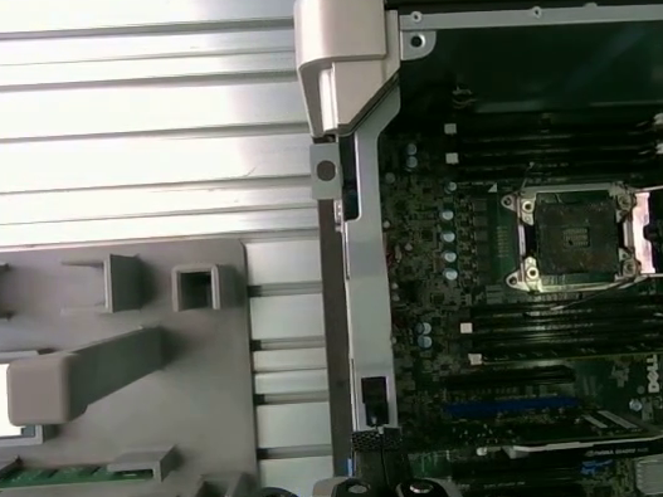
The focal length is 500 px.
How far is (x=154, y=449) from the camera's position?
357 mm

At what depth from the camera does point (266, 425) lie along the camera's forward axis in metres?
0.363

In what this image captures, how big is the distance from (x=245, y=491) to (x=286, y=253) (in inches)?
6.74

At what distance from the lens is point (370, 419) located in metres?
0.196

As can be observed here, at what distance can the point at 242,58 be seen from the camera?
37.8cm

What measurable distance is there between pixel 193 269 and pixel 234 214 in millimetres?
62

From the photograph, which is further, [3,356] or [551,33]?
[3,356]

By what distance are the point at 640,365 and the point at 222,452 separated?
30.5 centimetres

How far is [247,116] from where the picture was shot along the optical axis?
1.230 ft

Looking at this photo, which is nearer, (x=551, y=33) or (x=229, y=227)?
(x=551, y=33)

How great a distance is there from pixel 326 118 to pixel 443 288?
0.577 feet

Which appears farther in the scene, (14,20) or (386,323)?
(14,20)

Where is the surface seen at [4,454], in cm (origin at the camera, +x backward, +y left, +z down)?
(-35.8, 23.3, 14.7)

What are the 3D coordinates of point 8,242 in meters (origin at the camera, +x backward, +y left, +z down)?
(-0.374, 0.238, -0.005)

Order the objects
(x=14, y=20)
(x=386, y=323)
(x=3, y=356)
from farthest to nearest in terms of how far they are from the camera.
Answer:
(x=14, y=20) → (x=3, y=356) → (x=386, y=323)

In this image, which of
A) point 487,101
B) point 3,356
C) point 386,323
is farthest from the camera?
point 3,356

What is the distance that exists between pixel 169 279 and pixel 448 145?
8.67 inches

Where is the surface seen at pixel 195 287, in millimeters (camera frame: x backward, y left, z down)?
(-347, 93, 27)

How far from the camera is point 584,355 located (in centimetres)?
34.0

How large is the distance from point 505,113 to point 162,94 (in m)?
0.251

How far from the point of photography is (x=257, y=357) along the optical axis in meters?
0.366

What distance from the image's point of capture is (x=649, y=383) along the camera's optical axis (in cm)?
34.1

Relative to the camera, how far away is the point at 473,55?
24.2 cm
